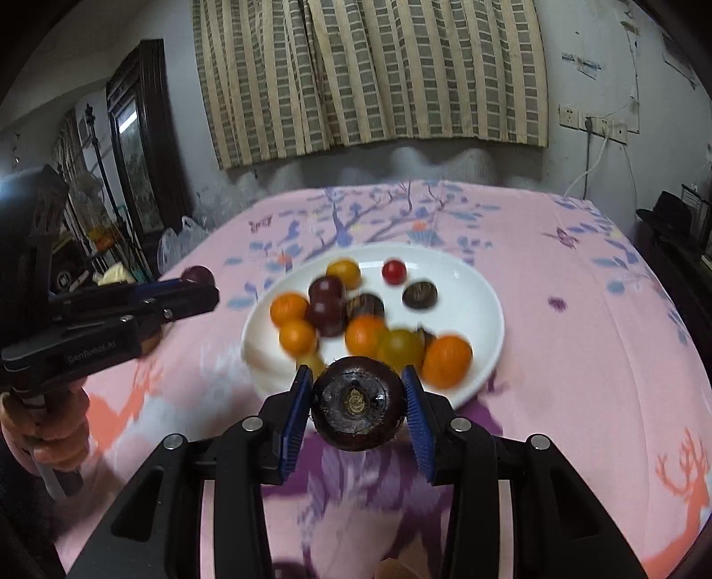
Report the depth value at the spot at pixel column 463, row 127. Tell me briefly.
About 78.2 cm from the camera.
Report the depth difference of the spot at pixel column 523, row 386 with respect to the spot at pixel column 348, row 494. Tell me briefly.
Roughly 3.6 cm farther from the camera.
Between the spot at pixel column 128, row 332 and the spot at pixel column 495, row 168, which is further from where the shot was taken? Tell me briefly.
The farther one is the spot at pixel column 495, row 168.
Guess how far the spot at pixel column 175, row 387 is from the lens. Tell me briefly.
Maybe 25.4 cm.
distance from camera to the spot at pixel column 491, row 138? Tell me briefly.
I'd say 67.7 cm.
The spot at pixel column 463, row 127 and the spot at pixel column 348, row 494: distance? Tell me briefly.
Just about 105.7 cm.
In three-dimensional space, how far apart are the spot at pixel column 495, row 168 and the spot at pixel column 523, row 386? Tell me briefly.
I get 97.0 cm.
